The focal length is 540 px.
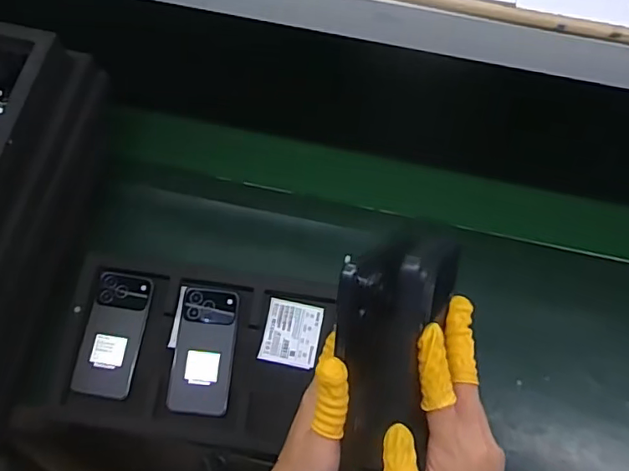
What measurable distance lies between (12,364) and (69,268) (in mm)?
154

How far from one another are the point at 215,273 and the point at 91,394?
0.220 metres

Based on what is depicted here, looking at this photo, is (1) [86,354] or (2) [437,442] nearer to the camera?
(2) [437,442]

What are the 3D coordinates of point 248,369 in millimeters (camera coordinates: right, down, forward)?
(-86, 174, 694)

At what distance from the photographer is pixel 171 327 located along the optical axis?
70.9cm

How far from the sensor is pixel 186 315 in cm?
71.6

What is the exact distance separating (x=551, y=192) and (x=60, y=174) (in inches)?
28.01

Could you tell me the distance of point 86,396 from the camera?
0.665 metres

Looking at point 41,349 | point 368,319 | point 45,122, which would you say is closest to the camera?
point 368,319

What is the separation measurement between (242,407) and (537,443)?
1.332ft

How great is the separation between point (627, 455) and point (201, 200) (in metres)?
0.712

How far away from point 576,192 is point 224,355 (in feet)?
1.905

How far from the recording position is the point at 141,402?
670 millimetres

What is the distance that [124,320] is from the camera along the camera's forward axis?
0.708 m

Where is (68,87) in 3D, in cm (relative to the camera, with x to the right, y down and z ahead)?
(-31.0, -18.7, 65.7)

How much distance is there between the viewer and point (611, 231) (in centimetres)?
85.9

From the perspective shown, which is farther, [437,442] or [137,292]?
[137,292]

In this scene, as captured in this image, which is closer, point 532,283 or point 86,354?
point 86,354

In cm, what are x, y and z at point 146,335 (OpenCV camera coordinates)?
(-22.2, 13.2, 70.0)

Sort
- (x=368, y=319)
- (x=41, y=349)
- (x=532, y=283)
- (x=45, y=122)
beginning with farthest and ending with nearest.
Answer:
(x=532, y=283) → (x=41, y=349) → (x=45, y=122) → (x=368, y=319)

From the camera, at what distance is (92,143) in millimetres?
735

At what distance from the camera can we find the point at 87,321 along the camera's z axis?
0.692 metres

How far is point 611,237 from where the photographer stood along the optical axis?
86.0 cm
